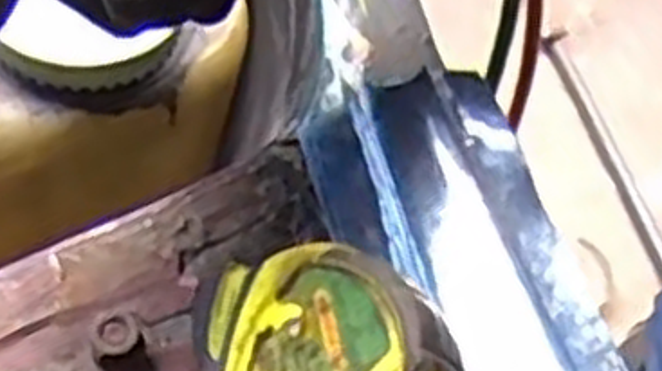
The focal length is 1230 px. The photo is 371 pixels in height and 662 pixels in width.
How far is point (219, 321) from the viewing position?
0.317 meters

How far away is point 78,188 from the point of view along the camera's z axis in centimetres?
41.3

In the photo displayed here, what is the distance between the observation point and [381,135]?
37.2 centimetres

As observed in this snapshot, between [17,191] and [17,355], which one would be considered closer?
[17,355]

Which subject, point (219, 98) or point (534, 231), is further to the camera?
point (219, 98)

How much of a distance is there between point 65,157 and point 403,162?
0.375 ft

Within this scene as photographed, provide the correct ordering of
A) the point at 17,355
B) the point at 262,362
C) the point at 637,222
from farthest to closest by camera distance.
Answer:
the point at 637,222
the point at 17,355
the point at 262,362

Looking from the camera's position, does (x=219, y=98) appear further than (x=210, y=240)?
Yes

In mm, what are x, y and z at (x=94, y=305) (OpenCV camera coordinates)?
(-69, 35, 353)

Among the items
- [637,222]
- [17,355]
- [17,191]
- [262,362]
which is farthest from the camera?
[637,222]

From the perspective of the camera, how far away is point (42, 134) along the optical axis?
391 millimetres

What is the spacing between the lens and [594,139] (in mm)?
1808

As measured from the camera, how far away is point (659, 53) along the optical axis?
1.942 meters

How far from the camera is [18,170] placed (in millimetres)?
391

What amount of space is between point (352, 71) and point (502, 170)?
65 mm

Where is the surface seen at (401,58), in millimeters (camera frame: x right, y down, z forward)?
(24, -43, 416)

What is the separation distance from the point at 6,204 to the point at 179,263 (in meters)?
0.072

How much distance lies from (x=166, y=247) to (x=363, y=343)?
0.302ft

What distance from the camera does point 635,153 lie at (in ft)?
5.886

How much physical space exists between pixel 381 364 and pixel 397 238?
0.228 feet

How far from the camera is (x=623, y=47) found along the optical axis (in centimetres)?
196.0

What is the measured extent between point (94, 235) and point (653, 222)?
4.774ft

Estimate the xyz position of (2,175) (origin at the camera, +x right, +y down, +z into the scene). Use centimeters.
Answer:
(-10.5, -0.3, 38.8)
